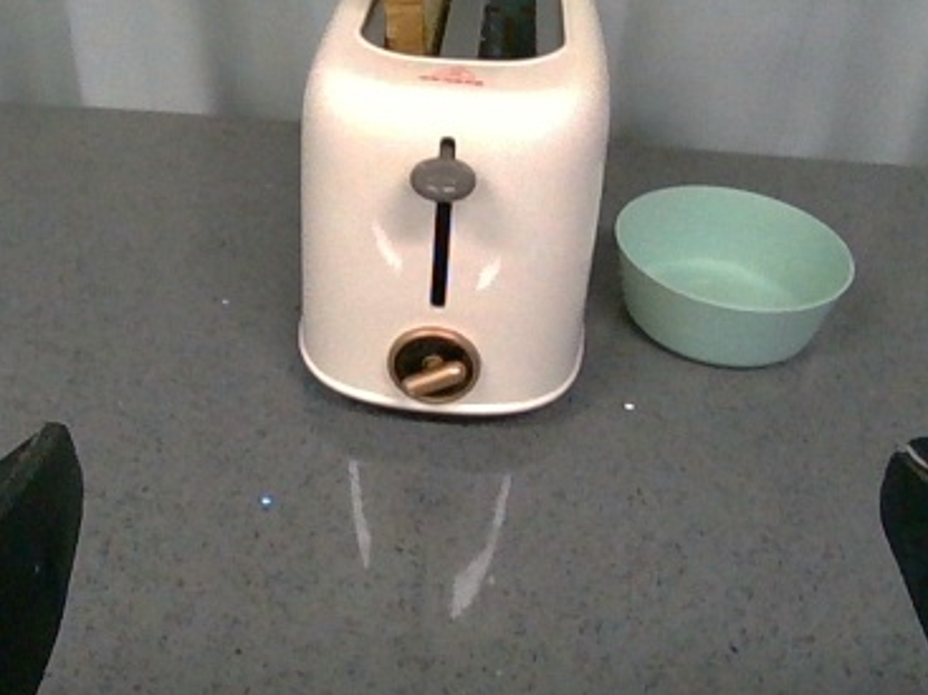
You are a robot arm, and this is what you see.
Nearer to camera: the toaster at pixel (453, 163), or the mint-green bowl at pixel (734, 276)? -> The toaster
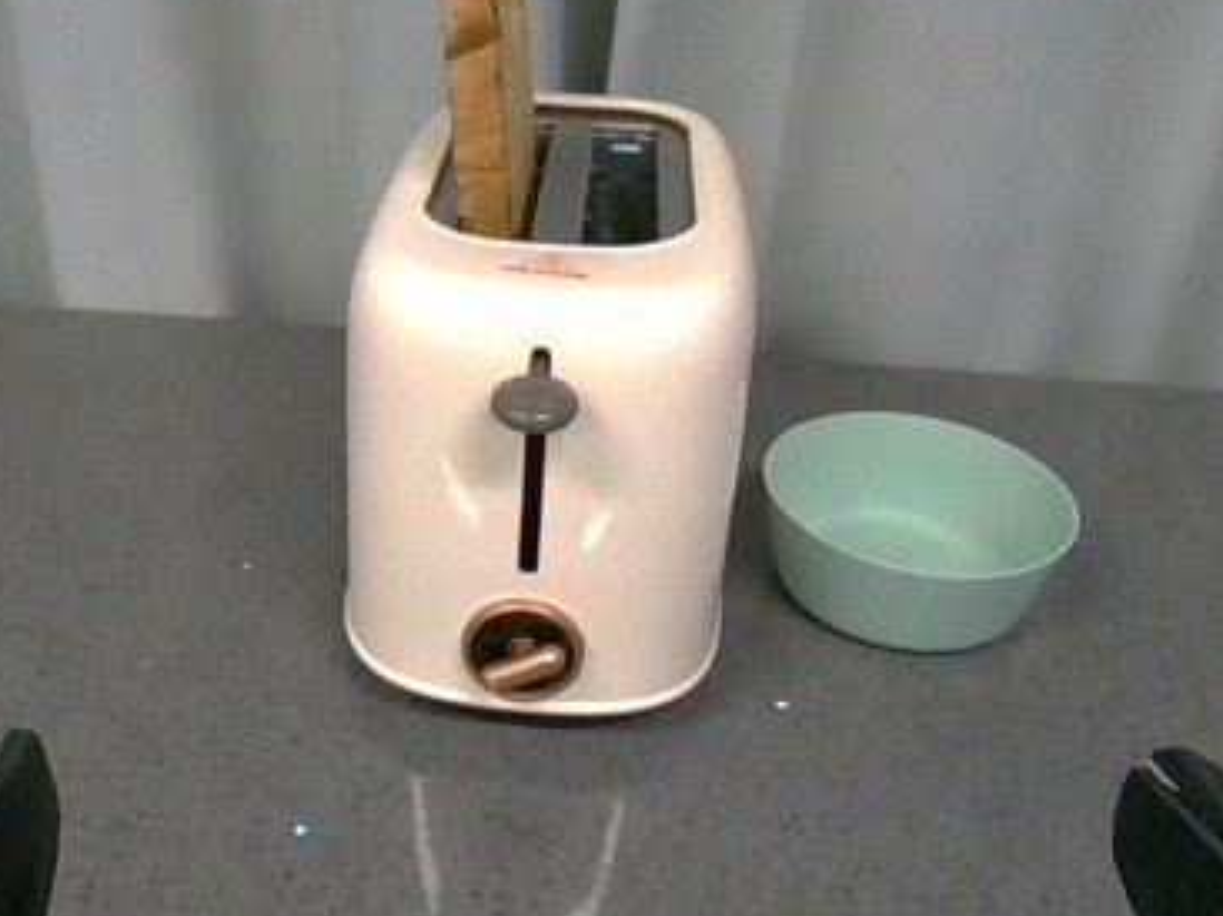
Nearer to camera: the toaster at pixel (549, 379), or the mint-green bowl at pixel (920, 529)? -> The toaster
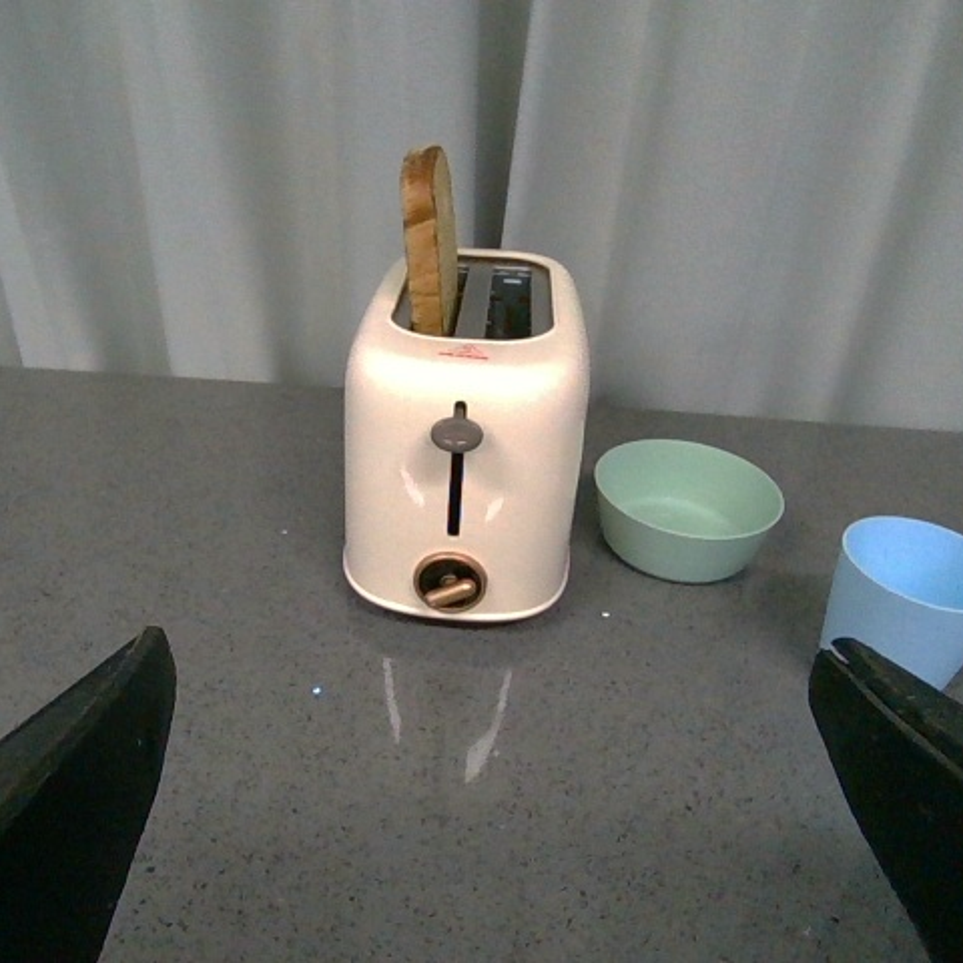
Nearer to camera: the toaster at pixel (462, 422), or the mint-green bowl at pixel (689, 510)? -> The toaster
